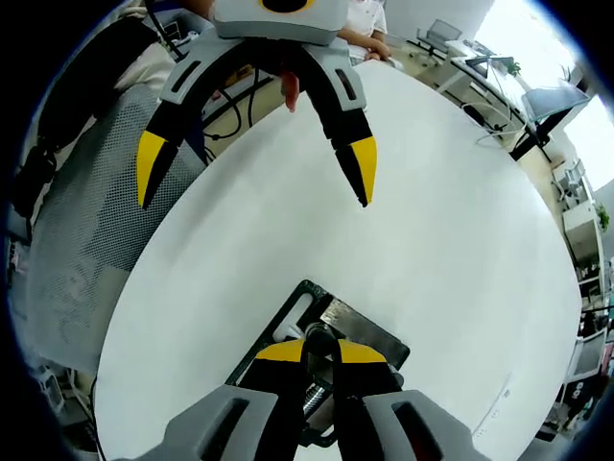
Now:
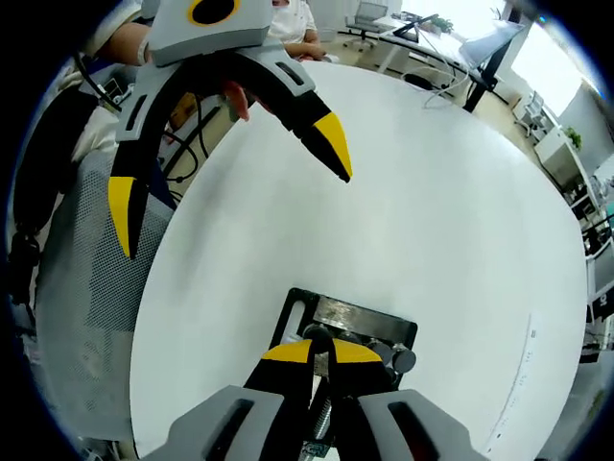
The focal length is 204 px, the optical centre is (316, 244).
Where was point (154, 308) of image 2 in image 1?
[157, 259]
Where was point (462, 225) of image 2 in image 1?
[477, 267]
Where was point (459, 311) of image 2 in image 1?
[449, 348]
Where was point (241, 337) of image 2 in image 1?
[238, 313]
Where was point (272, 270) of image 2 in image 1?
[289, 256]
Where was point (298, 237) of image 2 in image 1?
[324, 232]
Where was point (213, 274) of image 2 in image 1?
[228, 242]
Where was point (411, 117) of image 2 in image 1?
[459, 148]
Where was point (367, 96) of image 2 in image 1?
[424, 114]
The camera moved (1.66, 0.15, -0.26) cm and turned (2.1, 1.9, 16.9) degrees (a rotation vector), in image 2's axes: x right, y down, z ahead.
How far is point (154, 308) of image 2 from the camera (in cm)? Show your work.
Match in image 1: (157, 259)
Lens distortion: too large to triangulate
Depth by eye ~ 18.2 cm
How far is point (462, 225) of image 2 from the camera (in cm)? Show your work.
Match in image 1: (477, 267)
Lens distortion: too large to triangulate
Depth by eye ~ 22.4 cm
